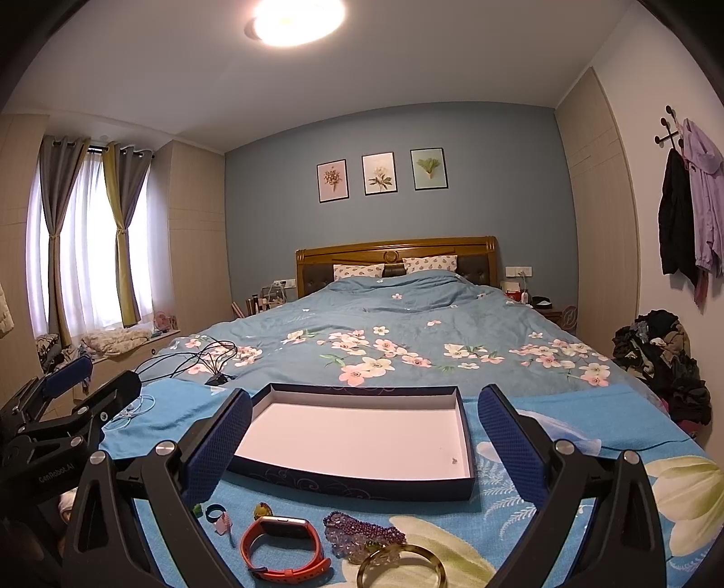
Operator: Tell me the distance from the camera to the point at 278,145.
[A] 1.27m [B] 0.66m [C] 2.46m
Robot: C
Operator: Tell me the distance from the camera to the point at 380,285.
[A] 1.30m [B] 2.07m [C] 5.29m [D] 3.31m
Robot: B
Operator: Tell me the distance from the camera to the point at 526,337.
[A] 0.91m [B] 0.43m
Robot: A
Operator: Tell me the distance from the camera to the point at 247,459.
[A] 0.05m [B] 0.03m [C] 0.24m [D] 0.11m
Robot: C
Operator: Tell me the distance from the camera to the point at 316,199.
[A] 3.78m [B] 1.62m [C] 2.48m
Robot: C
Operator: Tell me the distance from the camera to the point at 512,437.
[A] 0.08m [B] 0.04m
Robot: A
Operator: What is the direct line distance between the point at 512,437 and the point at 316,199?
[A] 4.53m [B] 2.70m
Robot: B
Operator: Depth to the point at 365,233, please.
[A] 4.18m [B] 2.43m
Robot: B
